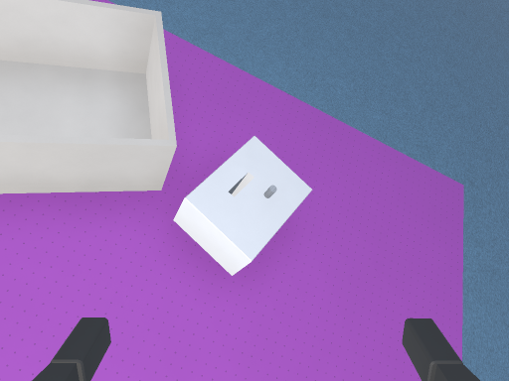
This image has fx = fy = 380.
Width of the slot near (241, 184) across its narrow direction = 6 mm
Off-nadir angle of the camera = 32°
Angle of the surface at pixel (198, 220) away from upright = 0°
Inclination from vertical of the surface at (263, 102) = 90°
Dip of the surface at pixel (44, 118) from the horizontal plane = 0°
